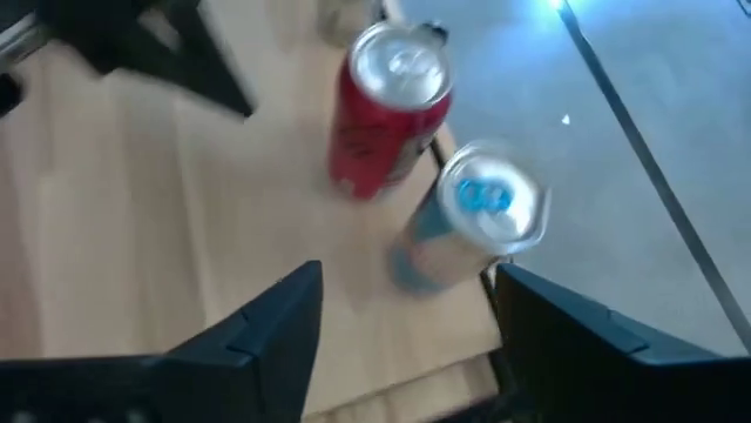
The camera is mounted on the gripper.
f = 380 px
Prompt: What forward distance along the approach axis separates the fingertips from the blue can near <487, 206>? Round it.
Response: 6 cm

Prompt: Is the blue can near <487, 206> rightward of where the gripper currently is? (yes/no)
Response: yes

